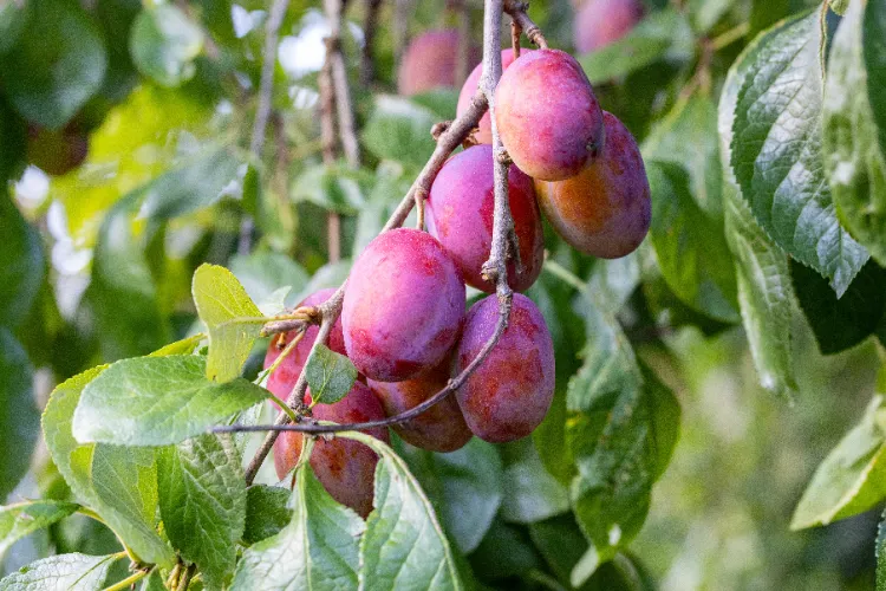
Q: How long is the cluster of plums in actual size? Round it. Answer in a sentence.
A: I'd guess 5 in.
Q: How long is the green leaf seen at x=756, y=262 in actual size? Round it. Answer in a sentence.
A: I'd guess 4 in.
Q: depth of the cluster of plums
Round it. Answer in a sentence.
A: That's 13 in.
